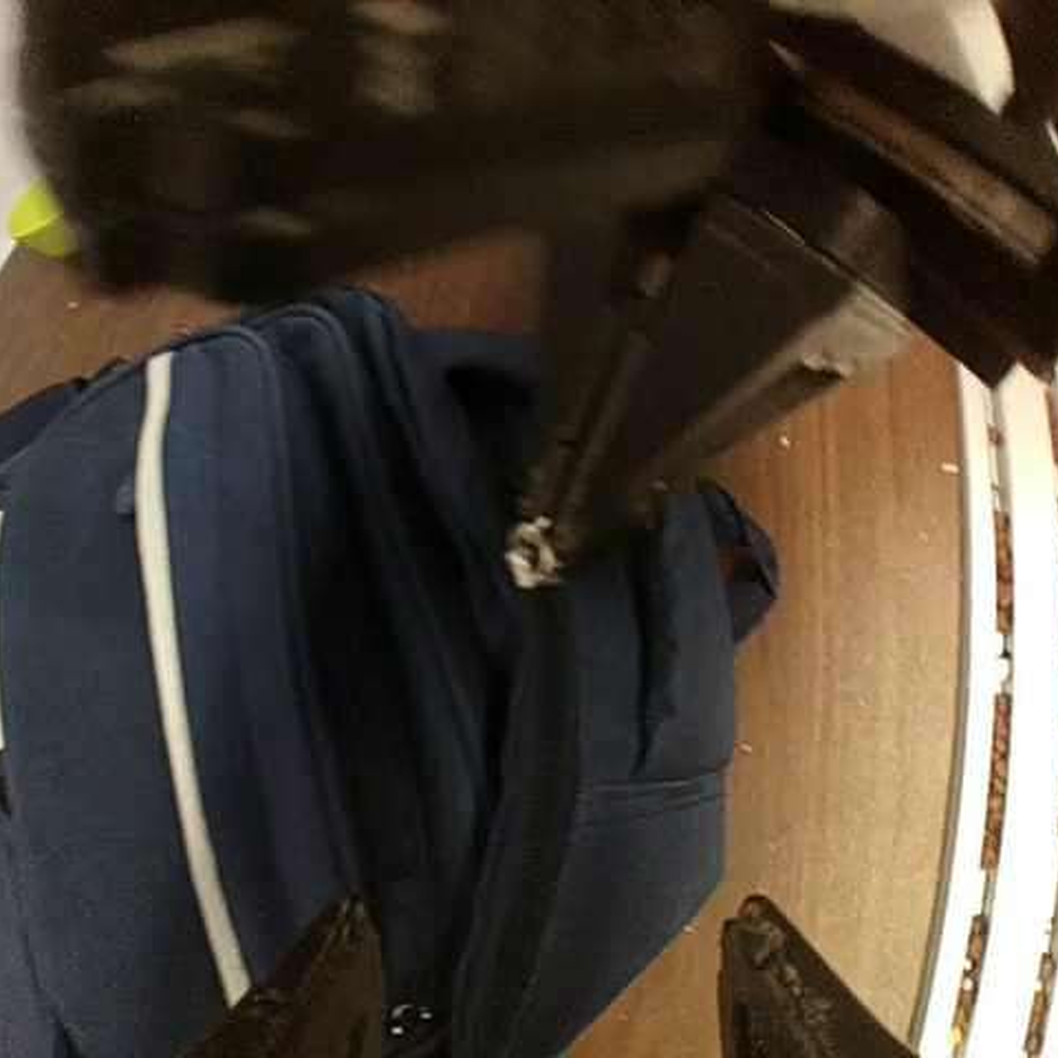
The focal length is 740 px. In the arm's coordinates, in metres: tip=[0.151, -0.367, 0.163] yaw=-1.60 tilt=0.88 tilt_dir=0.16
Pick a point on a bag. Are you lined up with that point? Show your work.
Bag: pixel (192, 666)
Going straight down, the gripper lands at: (615, 912)
Error right in the image ≈ -0.111 m
Error up in the image ≈ 0.057 m
Image right, in the arm's axes = (cos(yaw), sin(yaw)) = (cos(-1.60), sin(-1.60)) = (-0.029, -1.000)
Image up, in the arm's axes = (-sin(yaw), cos(yaw)) = (1.000, -0.029)
Move = error right · image right + error up · image up = -0.111 · (-0.029, -1.000) + 0.057 · (1.000, -0.029) = (0.060, 0.109) m
Target = tip + move = (0.151, -0.367) + (0.060, 0.109) = (0.211, -0.258) m
Distance to move = √(0.060² + 0.109²) = 0.124 m
Lined up (within 0.02 m)? 0.124 ≥ 0.02, so no
